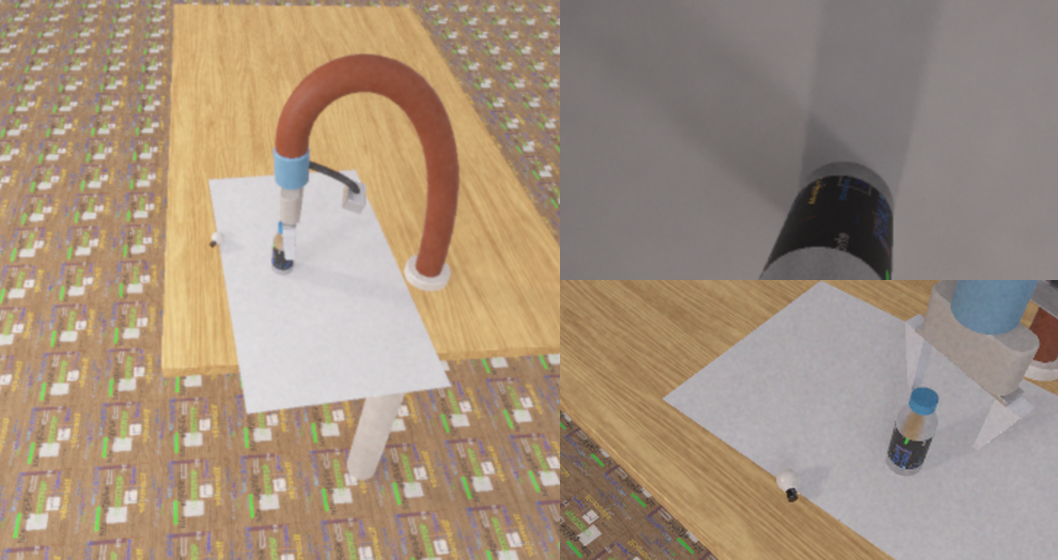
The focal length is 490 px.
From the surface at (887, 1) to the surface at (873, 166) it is 3 inches.
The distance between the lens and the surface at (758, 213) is 10 inches.
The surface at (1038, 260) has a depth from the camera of 9 inches.
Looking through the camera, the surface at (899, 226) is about 9 inches away.
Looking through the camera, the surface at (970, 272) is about 9 inches away.
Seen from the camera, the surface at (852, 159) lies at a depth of 9 inches.
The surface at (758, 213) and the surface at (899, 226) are 3 inches apart.
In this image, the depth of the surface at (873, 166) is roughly 9 inches.
